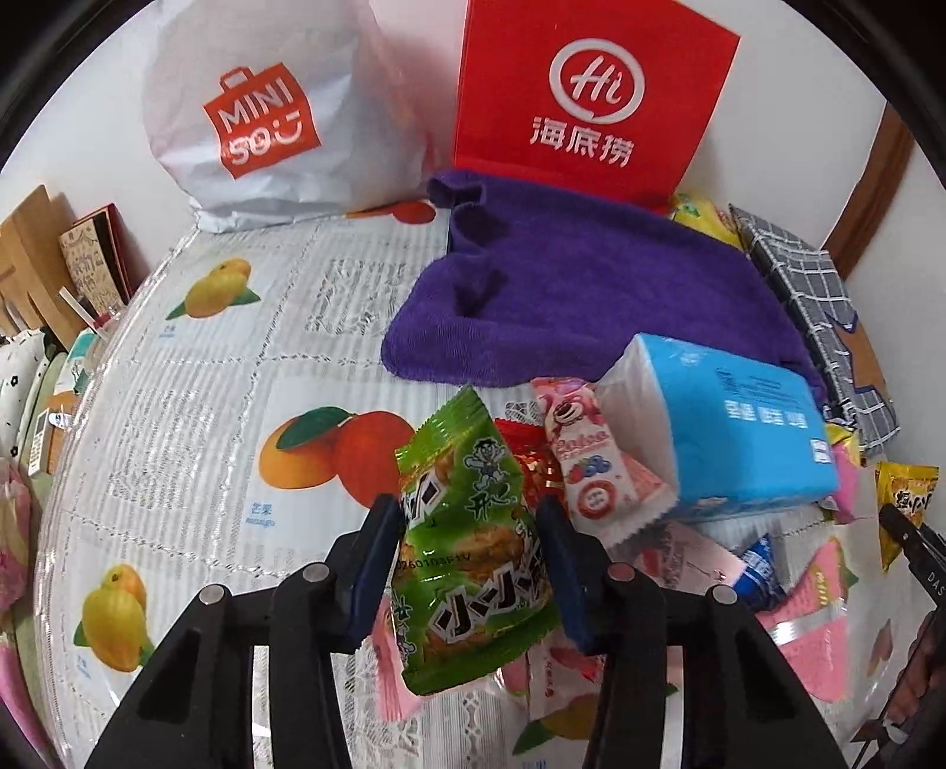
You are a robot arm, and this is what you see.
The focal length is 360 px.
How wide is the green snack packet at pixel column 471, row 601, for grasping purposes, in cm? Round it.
4 cm

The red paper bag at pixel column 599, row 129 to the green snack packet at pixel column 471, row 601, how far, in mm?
351 mm

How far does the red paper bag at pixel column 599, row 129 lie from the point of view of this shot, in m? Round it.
0.23 m

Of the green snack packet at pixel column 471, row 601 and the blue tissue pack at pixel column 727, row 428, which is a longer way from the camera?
the blue tissue pack

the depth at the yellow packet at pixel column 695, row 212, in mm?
310 mm

